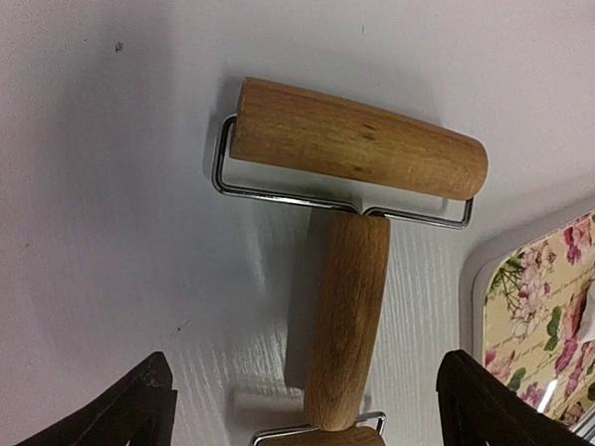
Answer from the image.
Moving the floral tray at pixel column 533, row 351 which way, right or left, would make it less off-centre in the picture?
Left.
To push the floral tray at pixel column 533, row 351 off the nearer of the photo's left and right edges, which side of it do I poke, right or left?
Left.
